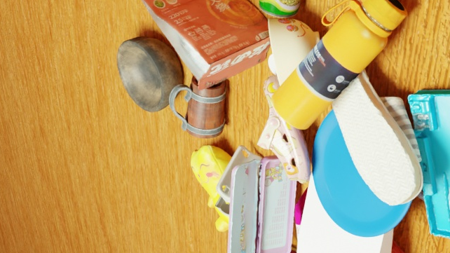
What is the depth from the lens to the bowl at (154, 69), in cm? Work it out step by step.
Opposite edges: (149, 37), (149, 112)
Actual span across the line of sight ≈ 16.0 cm
Apparent span = 112 − 37 = 75 px
Focal length ≈ 640 px
Depth = focal length × actual span ÷ apparent span = 640 × 16.0 ÷ 75 = 136.5 cm
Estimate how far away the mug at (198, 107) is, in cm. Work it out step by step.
Opposite edges: (195, 79), (195, 136)
Actual span across the line of sight ≈ 11.3 cm
Apparent span = 136 − 79 = 57 px
Depth = focal length × actual span ÷ apparent span = 640 × 11.3 ÷ 57 = 126.9 cm
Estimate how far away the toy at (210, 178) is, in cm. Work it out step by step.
Opposite edges: (220, 148), (221, 232)
Actual span across the line of sight ≈ 17.5 cm
Apparent span = √((221 − 220)² + (232 − 148)²) = 84 px
Depth = focal length × actual span ÷ apparent span = 640 × 17.5 ÷ 84 = 133.3 cm
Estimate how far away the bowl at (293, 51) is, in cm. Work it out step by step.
Opposite edges: (283, 18), (283, 81)
Actual span across the line of sight ≈ 10.2 cm
Apparent span = 81 − 18 = 63 px
Depth = focal length × actual span ÷ apparent span = 640 × 10.2 ÷ 63 = 103.6 cm
